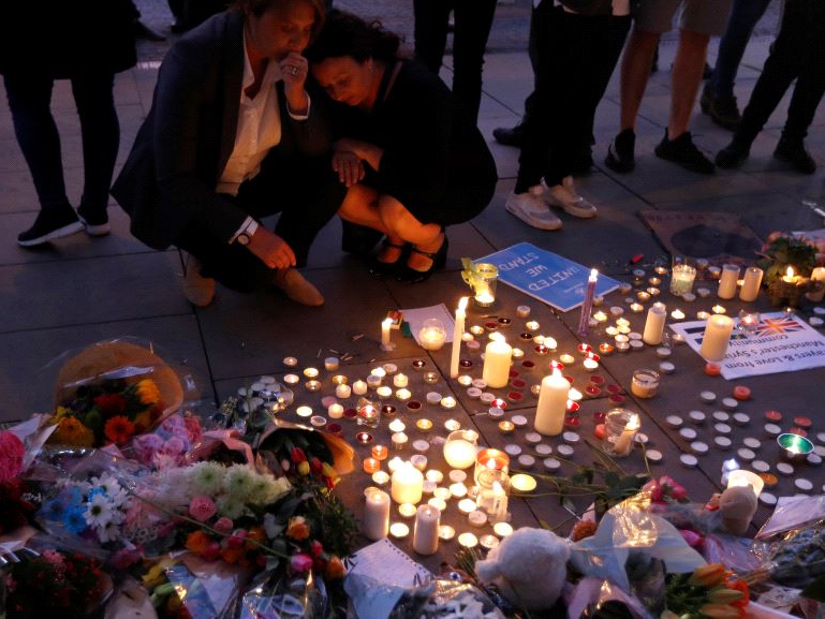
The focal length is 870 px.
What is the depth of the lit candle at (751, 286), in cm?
316.2
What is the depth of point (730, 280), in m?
3.186
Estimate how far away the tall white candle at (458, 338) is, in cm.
260.4
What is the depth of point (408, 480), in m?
2.168
